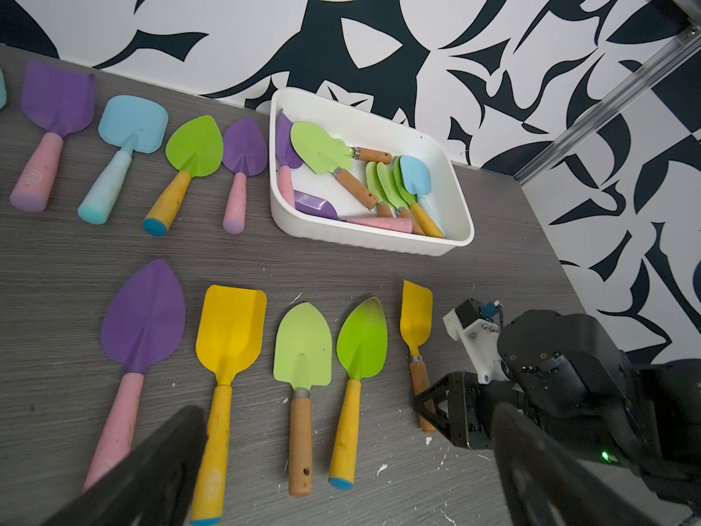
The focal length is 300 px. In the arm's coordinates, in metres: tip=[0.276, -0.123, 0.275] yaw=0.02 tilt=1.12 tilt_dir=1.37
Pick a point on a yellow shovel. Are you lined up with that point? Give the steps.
Yellow shovel: pixel (234, 307)
Going straight down, the gripper lands at: (235, 458)
Error right in the image ≈ -0.030 m
Error up in the image ≈ 0.135 m
Image right, in the arm's axes = (cos(yaw), sin(yaw)) = (cos(0.02), sin(0.02)) = (1.000, 0.020)
Image up, in the arm's axes = (-sin(yaw), cos(yaw)) = (-0.020, 1.000)
Move = error right · image right + error up · image up = -0.030 · (1.000, 0.020) + 0.135 · (-0.020, 1.000) = (-0.033, 0.134) m
Goal = tip + move = (0.276, -0.123) + (-0.033, 0.134) = (0.243, 0.011) m
Length of the move = √((-0.033)² + 0.134²) = 0.138 m
Lined up (within 0.02 m)? 0.138 ≥ 0.02, so no
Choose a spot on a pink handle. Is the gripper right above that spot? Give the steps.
Pink handle: pixel (30, 194)
Going straight down, the gripper lands at: (235, 458)
Error right in the image ≈ -0.241 m
Error up in the image ≈ 0.203 m
Image right, in the arm's axes = (cos(yaw), sin(yaw)) = (cos(0.02), sin(0.02)) = (1.000, 0.020)
Image up, in the arm's axes = (-sin(yaw), cos(yaw)) = (-0.020, 1.000)
Move = error right · image right + error up · image up = -0.241 · (1.000, 0.020) + 0.203 · (-0.020, 1.000) = (-0.245, 0.198) m
Goal = tip + move = (0.276, -0.123) + (-0.245, 0.198) = (0.031, 0.075) m
Length of the move = √((-0.245)² + 0.198²) = 0.315 m
Lined up (within 0.02 m)? 0.315 ≥ 0.02, so no
